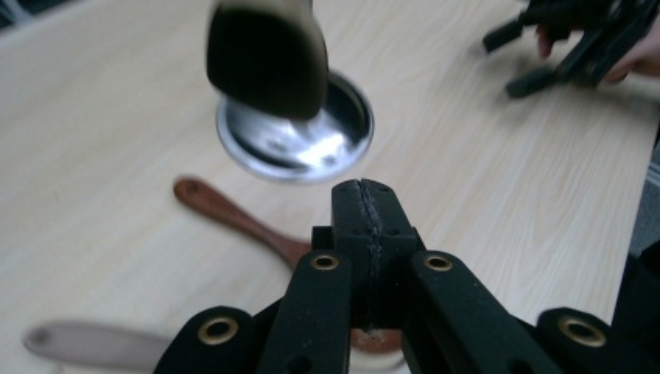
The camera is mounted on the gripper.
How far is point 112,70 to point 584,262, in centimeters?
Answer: I get 46.6 cm.
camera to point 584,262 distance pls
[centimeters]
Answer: About 28.1 cm from the camera.
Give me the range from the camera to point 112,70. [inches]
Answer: The depth is 13.0 in.
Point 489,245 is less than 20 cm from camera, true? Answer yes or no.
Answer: No.
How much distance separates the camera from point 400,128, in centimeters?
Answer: About 33.4 cm.
